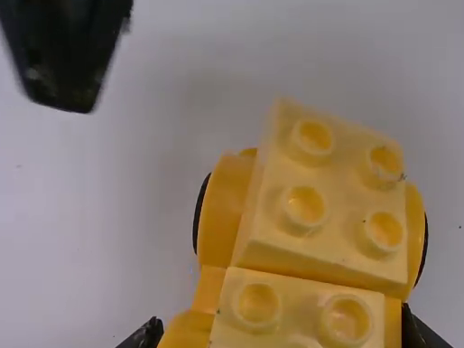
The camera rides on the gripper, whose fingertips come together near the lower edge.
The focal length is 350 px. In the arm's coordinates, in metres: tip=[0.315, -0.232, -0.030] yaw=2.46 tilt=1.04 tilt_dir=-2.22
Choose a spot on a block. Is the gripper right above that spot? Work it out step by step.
Block: pixel (296, 346)
Going straight down, the gripper lands at: (268, 338)
Error right in the image ≈ 0.007 m
Error up in the image ≈ -0.010 m
Image right, in the arm's axes = (cos(yaw), sin(yaw)) = (cos(2.46), sin(2.46)) = (-0.777, 0.630)
Image up, in the arm's axes = (-sin(yaw), cos(yaw)) = (-0.630, -0.777)
Move = error right * image right + error up * image up = 0.007 * (-0.777, 0.630) + (-0.010) * (-0.630, -0.777) = (0.001, 0.012) m
Target = tip + move = (0.315, -0.232) + (0.001, 0.012) = (0.316, -0.220) m
Length of the move = sqrt(0.001^2 + 0.012^2) = 0.012 m
Lined up (within 0.02 m)? 0.012 < 0.02, so yes
